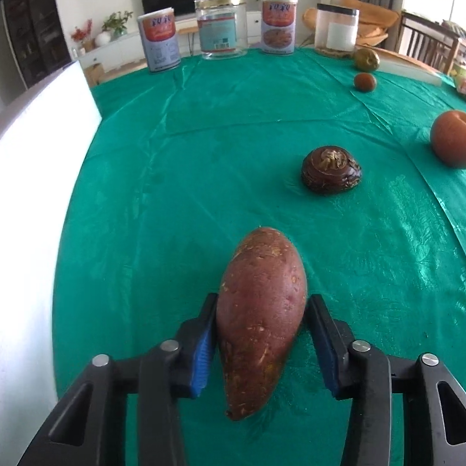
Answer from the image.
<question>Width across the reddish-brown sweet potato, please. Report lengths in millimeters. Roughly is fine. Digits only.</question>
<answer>34</answer>
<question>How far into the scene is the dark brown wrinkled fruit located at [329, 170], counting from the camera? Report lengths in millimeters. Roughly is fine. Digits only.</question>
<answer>152</answer>
